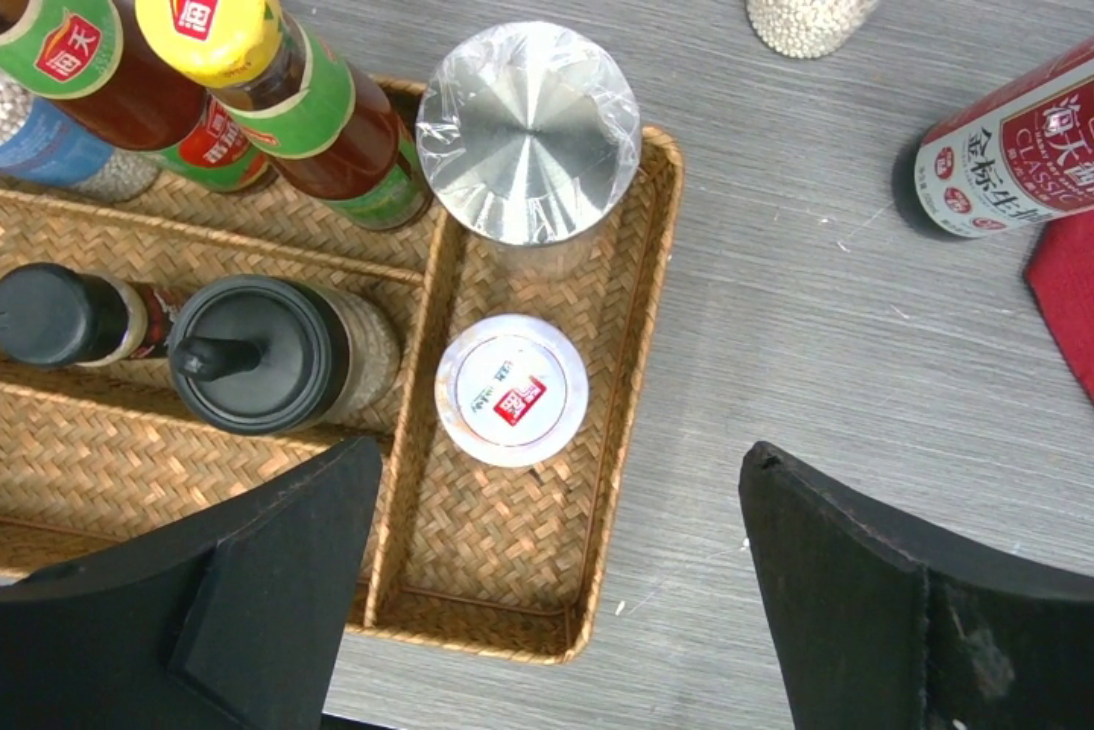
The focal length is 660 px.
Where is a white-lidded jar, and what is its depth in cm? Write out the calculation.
Pixel: (509, 376)
Opposite edges: (435, 391), (587, 391)
Span in pixels = 587 - 435 = 152 px
Actual span ~ 6.0 cm
Distance from the camera = focal length * actual span / span in pixels = 660 * 6.0 / 152 = 26.1 cm
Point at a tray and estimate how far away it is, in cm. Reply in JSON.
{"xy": [75, 457], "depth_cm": 35.5}
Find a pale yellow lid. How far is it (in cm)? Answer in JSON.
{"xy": [213, 37], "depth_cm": 16.2}
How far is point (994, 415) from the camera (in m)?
0.366
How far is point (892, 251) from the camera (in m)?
0.360
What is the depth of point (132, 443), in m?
0.355
